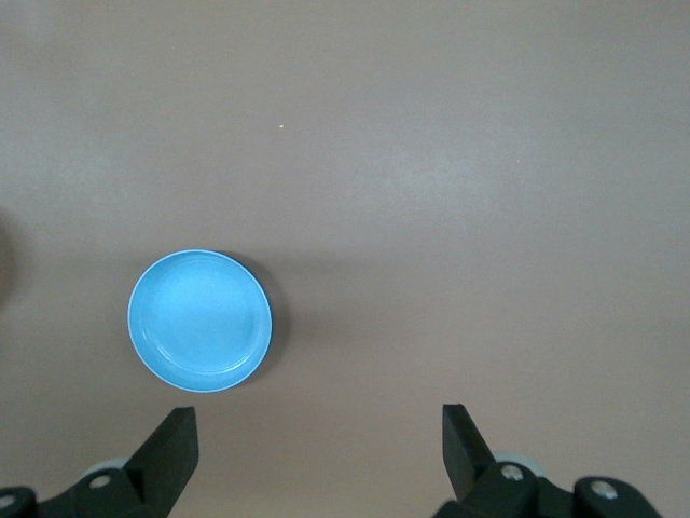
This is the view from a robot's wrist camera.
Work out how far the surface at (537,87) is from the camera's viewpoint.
Approximately 528mm.

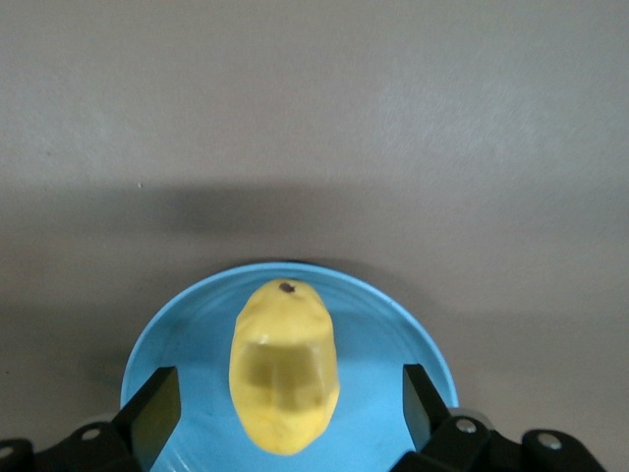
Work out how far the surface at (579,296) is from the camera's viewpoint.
Approximately 214mm.

